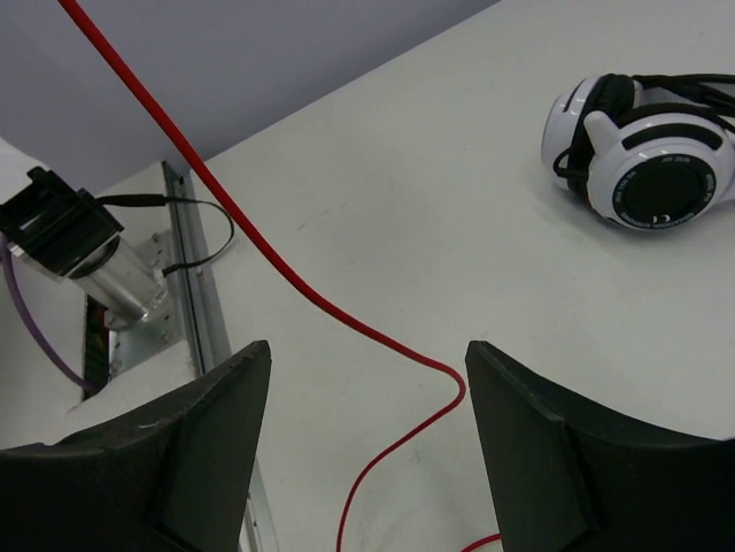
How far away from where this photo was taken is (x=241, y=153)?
0.672 metres

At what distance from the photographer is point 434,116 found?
57.3cm

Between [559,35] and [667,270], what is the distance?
40.9 cm

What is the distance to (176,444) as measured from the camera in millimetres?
78

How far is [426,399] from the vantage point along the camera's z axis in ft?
1.131

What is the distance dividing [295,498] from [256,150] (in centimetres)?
49.9

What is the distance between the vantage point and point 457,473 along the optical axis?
305mm

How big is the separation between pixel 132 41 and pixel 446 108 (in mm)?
431

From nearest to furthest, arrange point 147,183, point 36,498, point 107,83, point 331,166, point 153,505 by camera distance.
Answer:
point 36,498 < point 153,505 < point 331,166 < point 107,83 < point 147,183

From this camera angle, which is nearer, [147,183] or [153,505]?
[153,505]

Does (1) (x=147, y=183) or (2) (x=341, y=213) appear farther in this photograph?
(1) (x=147, y=183)

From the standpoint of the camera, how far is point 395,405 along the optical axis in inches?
13.78

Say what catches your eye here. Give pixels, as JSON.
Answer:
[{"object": "thin red cable", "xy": [287, 270]}]

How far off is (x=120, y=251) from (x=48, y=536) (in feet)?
1.521

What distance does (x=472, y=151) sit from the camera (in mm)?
510

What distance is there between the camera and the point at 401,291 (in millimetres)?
417

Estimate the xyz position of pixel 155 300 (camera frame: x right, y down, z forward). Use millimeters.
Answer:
(-239, 24, 494)

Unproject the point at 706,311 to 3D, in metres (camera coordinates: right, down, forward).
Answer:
(0.239, 0.023, 0.320)
